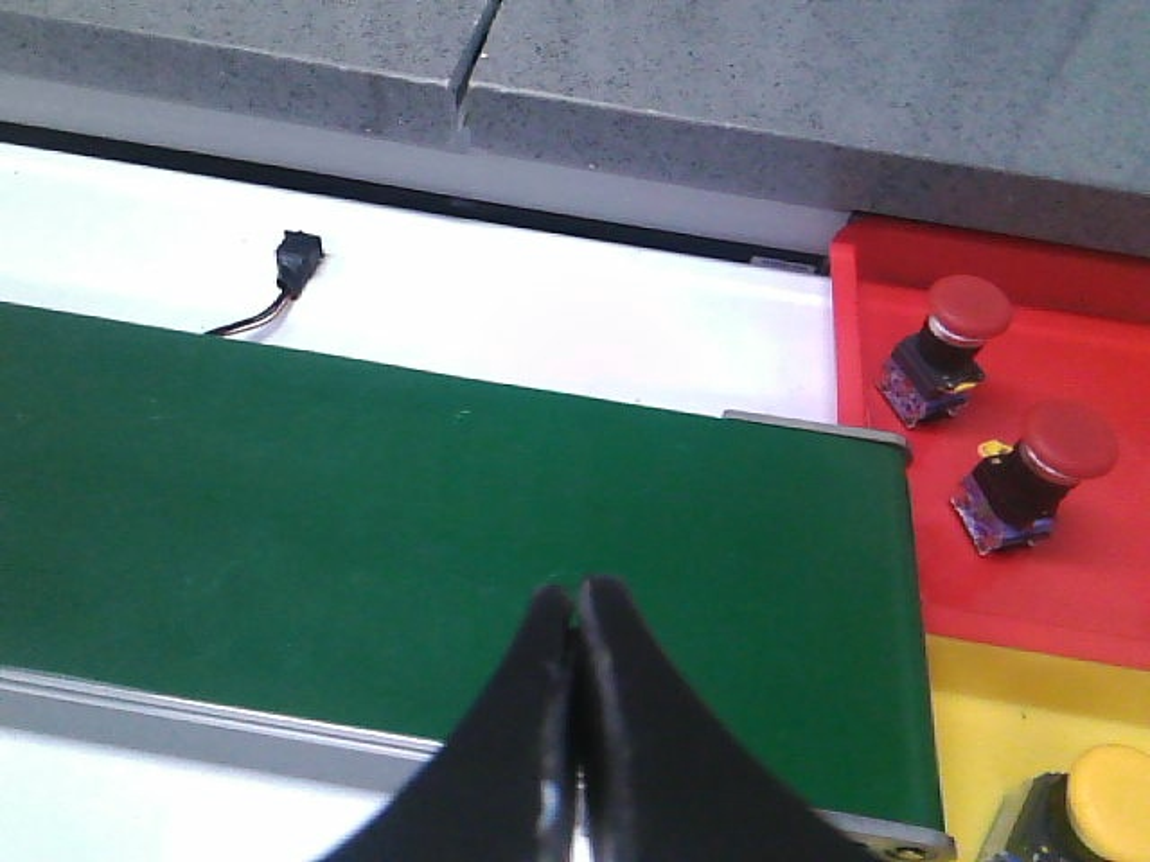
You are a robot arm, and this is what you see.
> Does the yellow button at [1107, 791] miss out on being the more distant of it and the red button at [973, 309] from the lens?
Yes.
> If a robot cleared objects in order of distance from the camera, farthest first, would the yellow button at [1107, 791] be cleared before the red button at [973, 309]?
No.
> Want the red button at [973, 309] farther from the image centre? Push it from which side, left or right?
Left.
